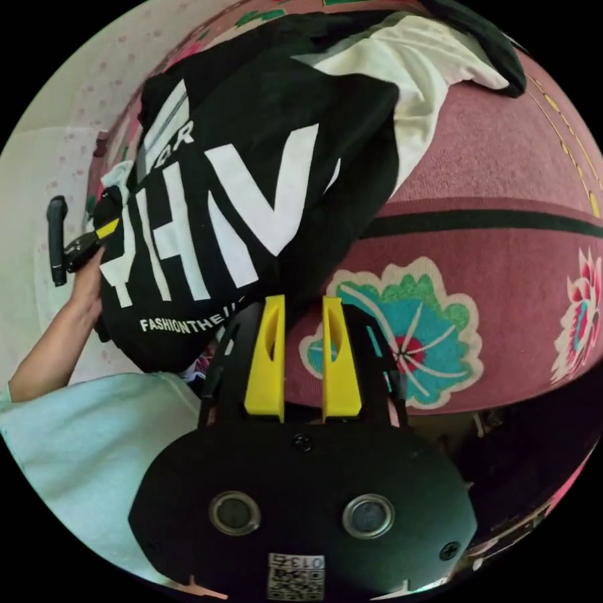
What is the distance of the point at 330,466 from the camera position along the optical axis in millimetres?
39

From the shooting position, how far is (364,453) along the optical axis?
0.041 meters

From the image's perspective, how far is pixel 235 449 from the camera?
0.043 metres

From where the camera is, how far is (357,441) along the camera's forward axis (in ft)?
0.147

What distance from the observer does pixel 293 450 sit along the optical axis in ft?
0.142

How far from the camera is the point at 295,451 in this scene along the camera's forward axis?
0.141 ft
